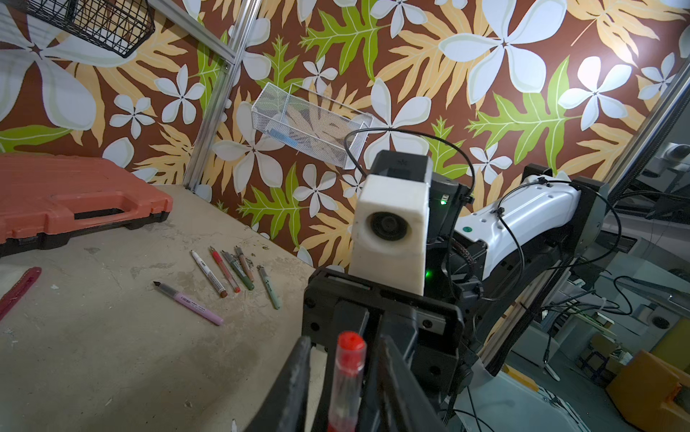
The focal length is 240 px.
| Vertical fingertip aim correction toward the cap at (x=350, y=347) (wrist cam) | up |
